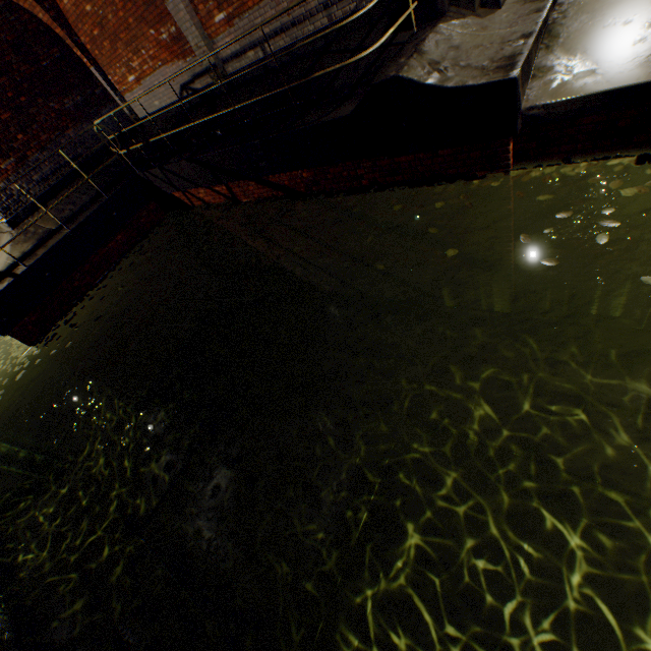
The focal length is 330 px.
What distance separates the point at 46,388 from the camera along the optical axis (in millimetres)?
14352

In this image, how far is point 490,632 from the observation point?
4.75 metres

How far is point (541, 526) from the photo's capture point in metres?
5.18

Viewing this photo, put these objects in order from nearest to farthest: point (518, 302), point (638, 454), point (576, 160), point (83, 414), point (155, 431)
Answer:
point (576, 160)
point (638, 454)
point (518, 302)
point (155, 431)
point (83, 414)

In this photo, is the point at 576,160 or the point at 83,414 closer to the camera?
the point at 576,160

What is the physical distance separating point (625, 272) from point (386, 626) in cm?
665

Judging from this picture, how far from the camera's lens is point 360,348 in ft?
27.1

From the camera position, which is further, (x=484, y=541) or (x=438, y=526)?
(x=438, y=526)

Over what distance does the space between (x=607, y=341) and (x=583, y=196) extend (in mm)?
2755

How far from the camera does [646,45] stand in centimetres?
334

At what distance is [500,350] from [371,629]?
5.35 meters

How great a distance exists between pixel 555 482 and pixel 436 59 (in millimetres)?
6519

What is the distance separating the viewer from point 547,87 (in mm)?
3754

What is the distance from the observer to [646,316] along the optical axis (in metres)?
5.10

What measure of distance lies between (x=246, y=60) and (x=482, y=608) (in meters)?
11.2

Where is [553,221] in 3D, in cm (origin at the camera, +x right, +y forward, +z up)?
(335, 478, 153)

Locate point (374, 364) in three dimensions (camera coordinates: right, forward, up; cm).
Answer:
(120, 792, -95)

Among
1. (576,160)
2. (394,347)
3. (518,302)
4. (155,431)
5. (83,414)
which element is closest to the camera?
(576,160)

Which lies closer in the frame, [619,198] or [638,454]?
[619,198]

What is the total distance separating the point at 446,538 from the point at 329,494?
2355 millimetres

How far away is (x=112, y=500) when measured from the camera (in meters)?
8.91

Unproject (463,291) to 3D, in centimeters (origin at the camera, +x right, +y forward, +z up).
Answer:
(279, 659, 69)

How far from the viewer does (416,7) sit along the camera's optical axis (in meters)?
4.72
